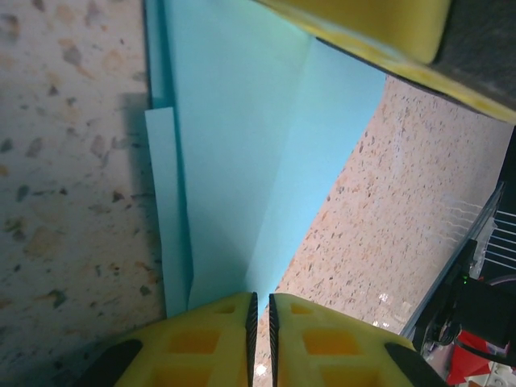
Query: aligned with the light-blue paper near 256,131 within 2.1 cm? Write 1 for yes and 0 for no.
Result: 0
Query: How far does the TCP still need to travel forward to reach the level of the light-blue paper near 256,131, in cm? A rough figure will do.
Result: 1
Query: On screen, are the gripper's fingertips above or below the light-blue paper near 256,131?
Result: below
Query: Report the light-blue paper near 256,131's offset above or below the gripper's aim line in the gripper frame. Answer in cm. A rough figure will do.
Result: up: 5
